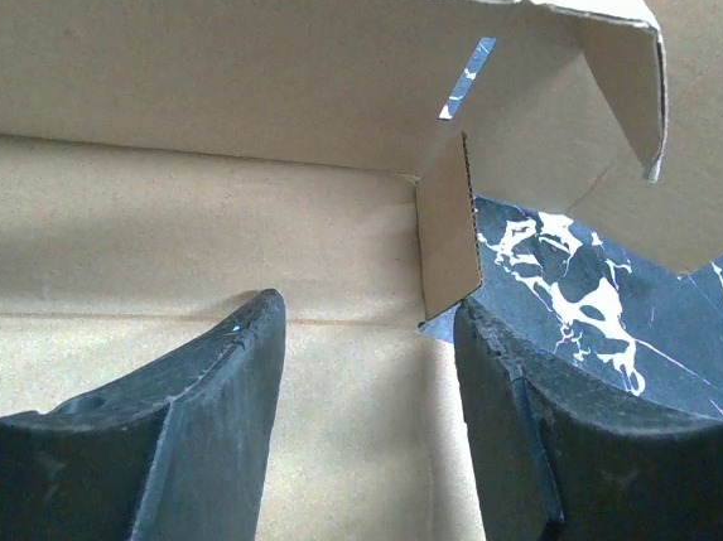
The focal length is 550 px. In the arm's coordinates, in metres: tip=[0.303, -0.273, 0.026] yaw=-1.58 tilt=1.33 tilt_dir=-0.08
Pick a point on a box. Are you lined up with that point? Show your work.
Box: at (155, 143)
Spot straight below the gripper: (357, 317)
Gap right in the image ≈ -0.061 m
Gap up in the image ≈ 0.043 m
Image right, in the arm's axes = (cos(yaw), sin(yaw)) = (cos(-1.58), sin(-1.58)) = (-0.009, -1.000)
Image up, in the arm's axes = (-sin(yaw), cos(yaw)) = (1.000, -0.009)
Move = gap right * image right + gap up * image up = -0.061 * (-0.009, -1.000) + 0.043 * (1.000, -0.009) = (0.044, 0.061) m
Target = tip + move = (0.303, -0.273) + (0.044, 0.061) = (0.347, -0.212) m
Length of the move = sqrt(0.044^2 + 0.061^2) = 0.075 m
Lined up (within 0.02 m)? 0.075 >= 0.02, so no
